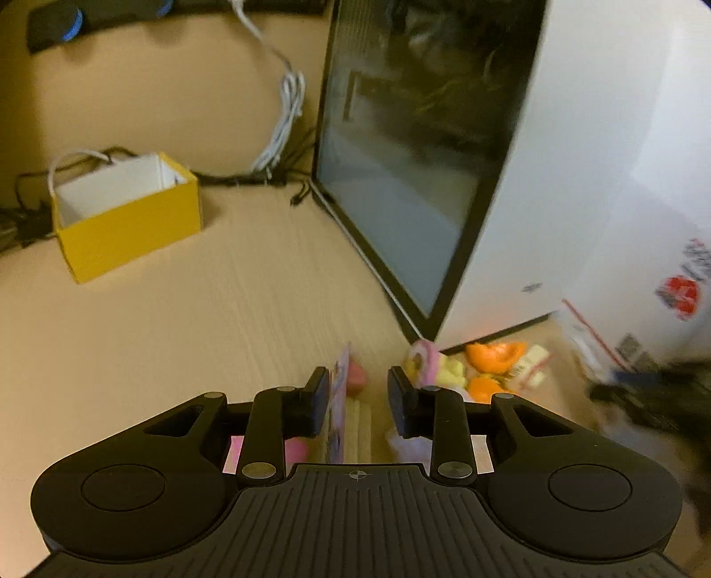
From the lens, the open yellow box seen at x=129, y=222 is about 12.1 inches away.
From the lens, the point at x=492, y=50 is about 5.9 inches away.
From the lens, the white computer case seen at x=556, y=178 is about 6.9 inches away.
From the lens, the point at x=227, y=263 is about 14.7 inches away.
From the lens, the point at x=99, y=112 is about 12.9 inches away.
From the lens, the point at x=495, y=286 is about 9.4 inches away.
